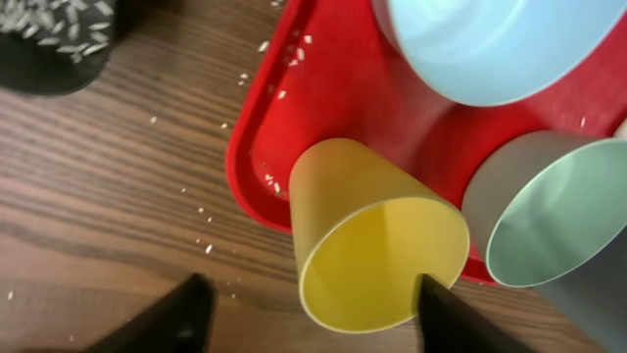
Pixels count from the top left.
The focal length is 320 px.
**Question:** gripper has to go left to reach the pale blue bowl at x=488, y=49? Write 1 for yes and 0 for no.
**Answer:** 0

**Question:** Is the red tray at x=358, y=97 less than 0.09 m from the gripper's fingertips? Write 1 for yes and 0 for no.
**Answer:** 0

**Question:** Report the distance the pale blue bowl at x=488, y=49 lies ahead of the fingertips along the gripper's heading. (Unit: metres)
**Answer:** 0.117 m

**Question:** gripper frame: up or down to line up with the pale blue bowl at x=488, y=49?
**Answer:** up

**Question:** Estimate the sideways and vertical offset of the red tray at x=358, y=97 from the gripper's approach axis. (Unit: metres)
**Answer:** right by 0.026 m, up by 0.033 m

